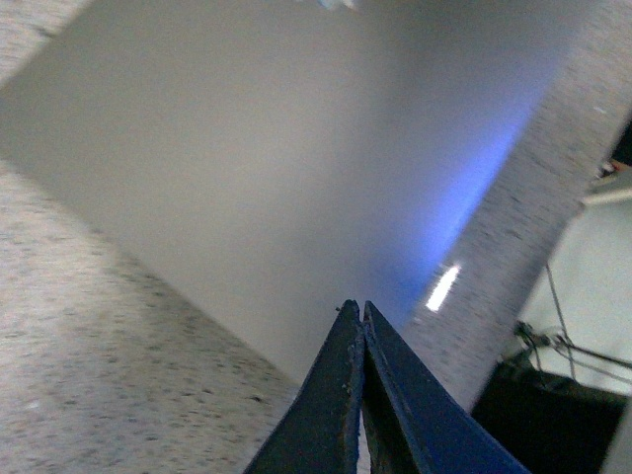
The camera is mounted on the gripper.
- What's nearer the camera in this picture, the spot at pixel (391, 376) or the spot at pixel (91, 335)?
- The spot at pixel (391, 376).
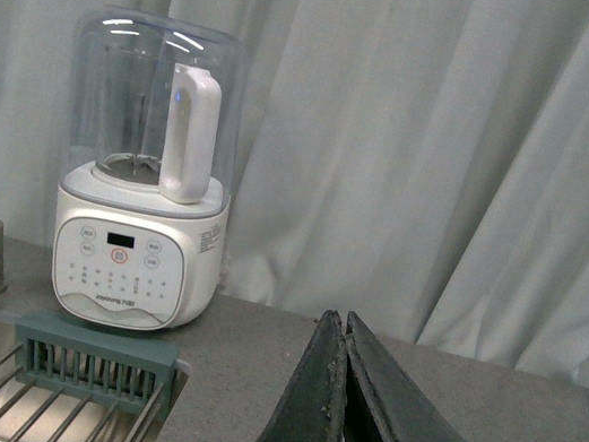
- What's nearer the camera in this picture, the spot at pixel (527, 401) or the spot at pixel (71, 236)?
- The spot at pixel (71, 236).
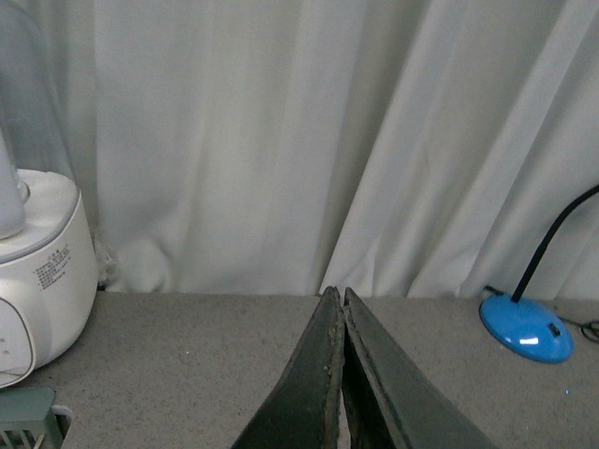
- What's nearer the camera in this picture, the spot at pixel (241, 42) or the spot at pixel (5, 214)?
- The spot at pixel (5, 214).
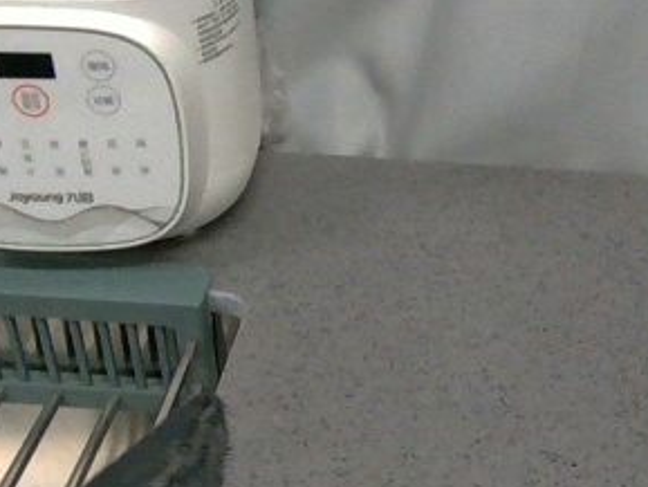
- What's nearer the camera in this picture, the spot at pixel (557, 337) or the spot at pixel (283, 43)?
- The spot at pixel (557, 337).
